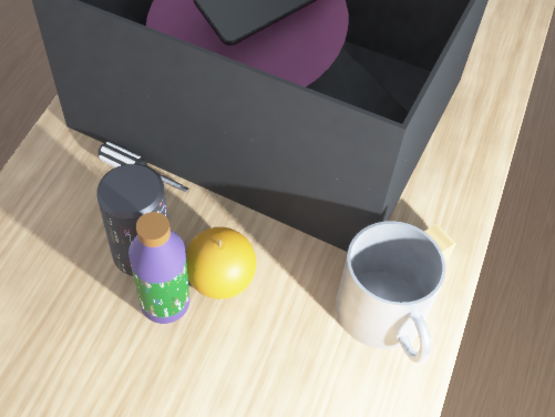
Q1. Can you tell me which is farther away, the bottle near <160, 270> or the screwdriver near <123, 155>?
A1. I'd go with the screwdriver.

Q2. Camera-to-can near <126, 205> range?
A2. Its depth is about 714 mm.

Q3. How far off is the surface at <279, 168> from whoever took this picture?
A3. 780 mm from the camera.

